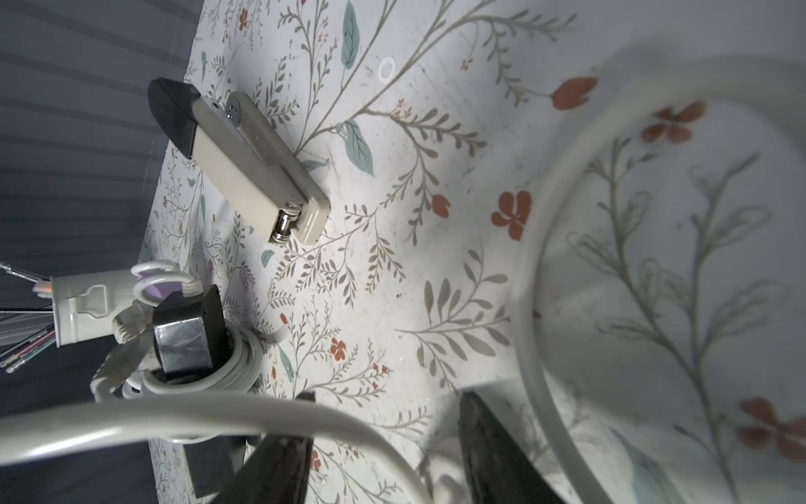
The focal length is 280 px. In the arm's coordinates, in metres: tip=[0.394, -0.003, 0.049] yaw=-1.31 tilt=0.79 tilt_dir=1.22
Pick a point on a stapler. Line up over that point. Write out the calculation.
Stapler: at (225, 137)
Where the gripper would land: (392, 408)
Gap right in the picture ≈ -0.129 m
Gap up in the picture ≈ 0.109 m
Picture right, in the arm's axes = (cos(yaw), sin(yaw)) = (cos(-1.31), sin(-1.31)) = (0.258, -0.966)
Picture up, in the arm's axes = (-sin(yaw), cos(yaw)) = (0.966, 0.258)
Move = gap right × picture right + gap up × picture up = -0.129 × (0.258, -0.966) + 0.109 × (0.966, 0.258) = (0.072, 0.153) m
New position = tip + move = (0.394, -0.003) + (0.072, 0.153) = (0.466, 0.150) m
Length of the move = √(0.072² + 0.153²) = 0.169 m
Already lined up (within 0.02 m)? 0.169 ≥ 0.02, so no
